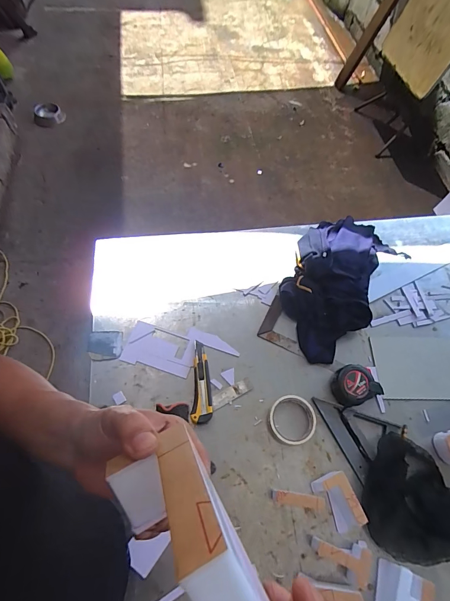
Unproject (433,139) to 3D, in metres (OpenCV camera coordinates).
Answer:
(1.360, -1.051, 2.172)

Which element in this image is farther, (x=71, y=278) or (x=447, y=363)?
(x=71, y=278)

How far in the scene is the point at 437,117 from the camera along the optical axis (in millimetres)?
2088

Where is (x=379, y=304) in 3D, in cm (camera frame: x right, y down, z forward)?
(37.1, 1.1, 79.6)

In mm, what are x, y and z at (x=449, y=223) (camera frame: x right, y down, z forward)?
(637, -219, 943)

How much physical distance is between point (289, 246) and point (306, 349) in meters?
0.31

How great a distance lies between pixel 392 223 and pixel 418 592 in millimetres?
798

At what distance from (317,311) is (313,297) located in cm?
3.3

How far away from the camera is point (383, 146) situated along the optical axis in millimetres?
2171

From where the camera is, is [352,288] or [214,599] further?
[352,288]

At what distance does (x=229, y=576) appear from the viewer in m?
0.13

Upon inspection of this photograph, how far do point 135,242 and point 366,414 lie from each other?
2.247ft

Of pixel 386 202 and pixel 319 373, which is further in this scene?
pixel 386 202

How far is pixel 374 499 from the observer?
1.951 feet

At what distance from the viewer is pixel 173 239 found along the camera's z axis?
0.89 m

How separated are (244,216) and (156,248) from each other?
3.735ft

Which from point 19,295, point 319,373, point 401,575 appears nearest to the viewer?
point 401,575

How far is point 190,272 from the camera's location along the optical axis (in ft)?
3.12

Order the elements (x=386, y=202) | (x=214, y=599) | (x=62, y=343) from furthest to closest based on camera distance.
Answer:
1. (x=386, y=202)
2. (x=62, y=343)
3. (x=214, y=599)

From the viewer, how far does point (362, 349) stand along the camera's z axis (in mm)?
751

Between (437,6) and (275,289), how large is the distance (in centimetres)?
197.3

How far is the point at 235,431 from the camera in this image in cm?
65.6

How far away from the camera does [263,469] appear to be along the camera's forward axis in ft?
2.06
